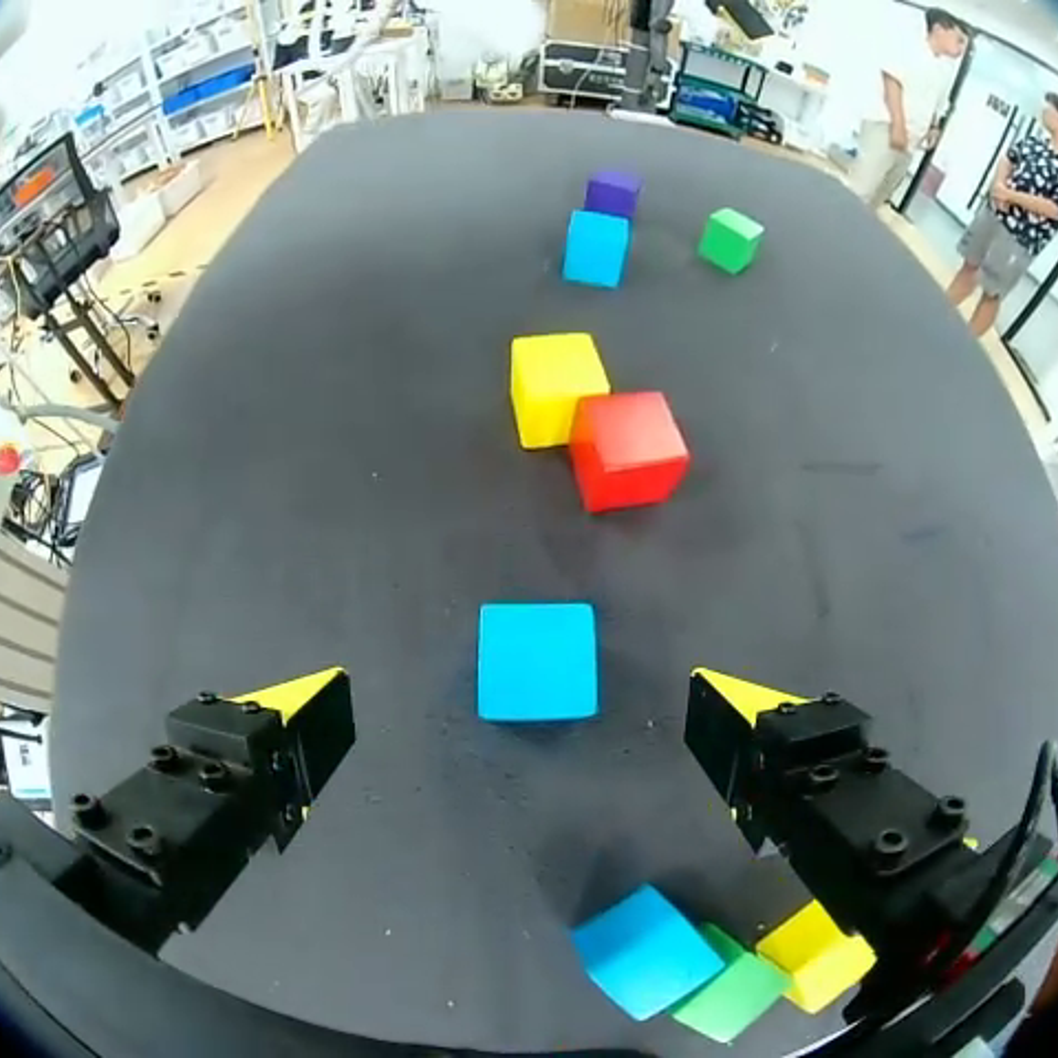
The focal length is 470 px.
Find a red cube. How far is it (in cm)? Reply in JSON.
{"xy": [627, 446], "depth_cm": 14.3}
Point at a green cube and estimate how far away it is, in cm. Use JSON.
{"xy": [730, 241], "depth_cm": 23.1}
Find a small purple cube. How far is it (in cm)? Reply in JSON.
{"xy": [613, 192], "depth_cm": 24.0}
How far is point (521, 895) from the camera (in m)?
0.106
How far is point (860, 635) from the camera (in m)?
0.149
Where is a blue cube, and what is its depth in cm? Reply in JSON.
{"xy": [534, 644], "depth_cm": 11.5}
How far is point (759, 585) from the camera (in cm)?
15.6
